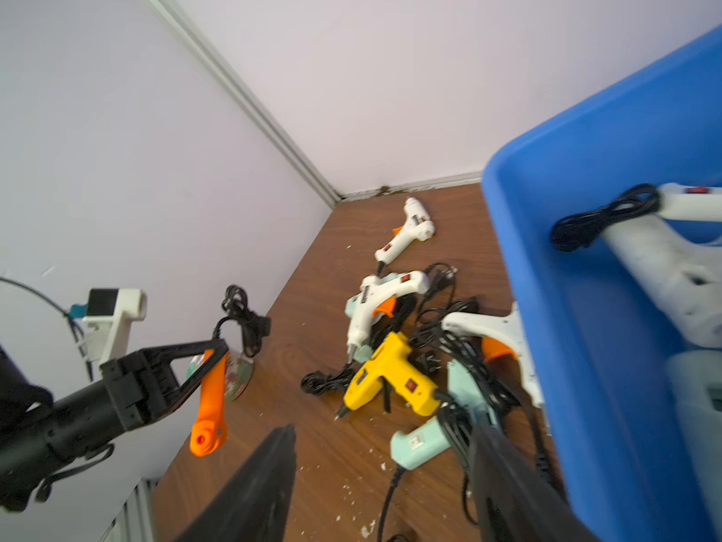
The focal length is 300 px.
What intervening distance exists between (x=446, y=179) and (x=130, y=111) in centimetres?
60.2

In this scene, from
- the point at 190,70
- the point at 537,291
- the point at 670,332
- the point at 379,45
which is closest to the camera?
the point at 537,291

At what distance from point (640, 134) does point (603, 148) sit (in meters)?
0.028

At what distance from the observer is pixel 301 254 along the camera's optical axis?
0.843 meters

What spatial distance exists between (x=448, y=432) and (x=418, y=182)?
46.5cm

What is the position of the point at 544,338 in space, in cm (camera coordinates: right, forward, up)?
(11.5, 18.6, -3.9)

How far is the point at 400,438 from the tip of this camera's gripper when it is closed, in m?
0.254

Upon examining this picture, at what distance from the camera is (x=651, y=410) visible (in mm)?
219

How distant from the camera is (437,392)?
31.6 centimetres

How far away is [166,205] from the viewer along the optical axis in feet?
2.059

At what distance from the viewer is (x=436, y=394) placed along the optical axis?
1.033ft

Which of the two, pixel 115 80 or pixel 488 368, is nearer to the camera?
pixel 488 368

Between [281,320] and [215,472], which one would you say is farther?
[281,320]

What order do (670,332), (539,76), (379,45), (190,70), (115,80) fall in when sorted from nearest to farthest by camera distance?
(670,332) → (539,76) → (379,45) → (115,80) → (190,70)

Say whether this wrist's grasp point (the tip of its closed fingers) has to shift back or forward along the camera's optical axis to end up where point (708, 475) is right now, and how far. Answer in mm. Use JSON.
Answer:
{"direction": "forward", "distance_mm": 78}

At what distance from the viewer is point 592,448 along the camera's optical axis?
0.484 ft

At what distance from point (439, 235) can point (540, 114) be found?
0.208 meters

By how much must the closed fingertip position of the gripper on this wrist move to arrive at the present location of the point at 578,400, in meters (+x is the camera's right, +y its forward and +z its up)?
(0.115, 0.067, -0.015)

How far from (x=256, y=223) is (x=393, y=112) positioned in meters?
0.414

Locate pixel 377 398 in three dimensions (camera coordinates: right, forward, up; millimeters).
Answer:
(23, 400, -157)

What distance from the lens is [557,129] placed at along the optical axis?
0.279 meters

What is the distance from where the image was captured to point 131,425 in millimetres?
296

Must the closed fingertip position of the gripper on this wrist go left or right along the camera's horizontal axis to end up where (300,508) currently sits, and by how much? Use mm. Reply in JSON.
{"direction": "left", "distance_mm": 79}

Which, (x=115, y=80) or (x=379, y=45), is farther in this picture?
(x=115, y=80)

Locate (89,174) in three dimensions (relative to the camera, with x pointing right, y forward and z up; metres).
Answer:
(-0.481, 0.550, 0.160)

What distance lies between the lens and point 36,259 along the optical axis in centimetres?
52.0

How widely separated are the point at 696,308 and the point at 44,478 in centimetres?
55.2
